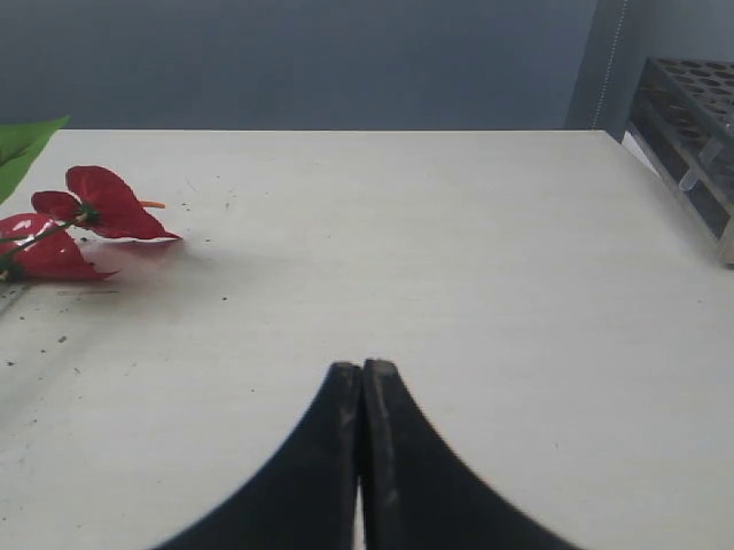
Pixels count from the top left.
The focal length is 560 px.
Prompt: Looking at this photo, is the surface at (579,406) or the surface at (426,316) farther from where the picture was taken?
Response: The surface at (426,316)

